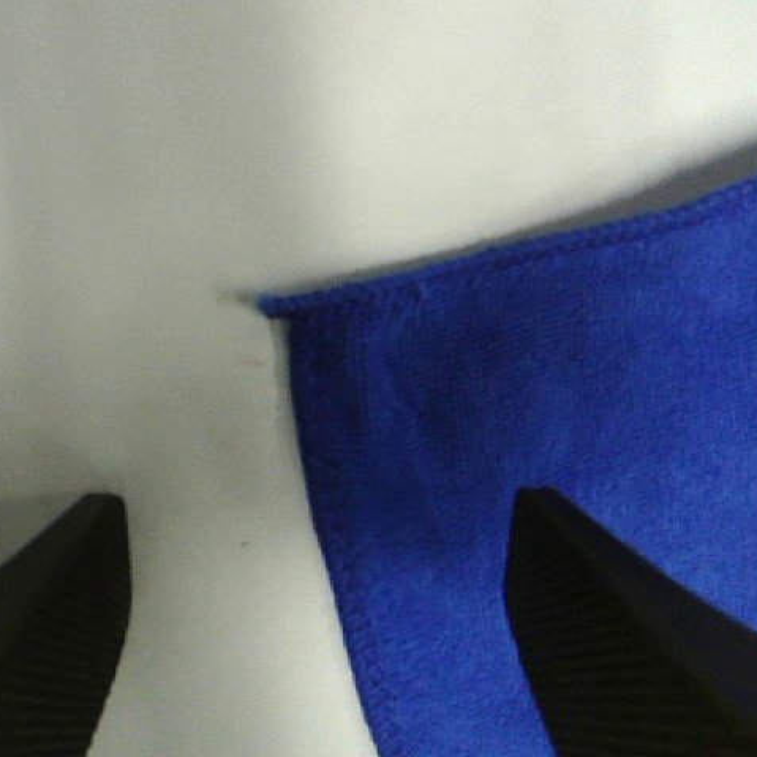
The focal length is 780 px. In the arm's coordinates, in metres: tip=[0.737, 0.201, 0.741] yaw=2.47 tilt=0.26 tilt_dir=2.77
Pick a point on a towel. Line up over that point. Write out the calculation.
Towel: pixel (628, 365)
Spot straight below the gripper: (296, 511)
Offset right in the picture ≈ 0.058 m
Offset up in the picture ≈ 0.023 m
Picture right, in the arm's axes = (cos(yaw), sin(yaw)) = (cos(2.47), sin(2.47)) = (-0.783, 0.622)
Picture up, in the arm's axes = (-sin(yaw), cos(yaw)) = (-0.622, -0.783)
Move = offset right * picture right + offset up * picture up = 0.058 * (-0.783, 0.622) + 0.023 * (-0.622, -0.783) = (-0.060, 0.018) m
New position = tip + move = (0.737, 0.201) + (-0.060, 0.018) = (0.677, 0.219) m
Length of the move = sqrt((-0.060)^2 + 0.018^2) = 0.063 m
Already lined up (within 0.02 m)? 0.063 >= 0.02, so no
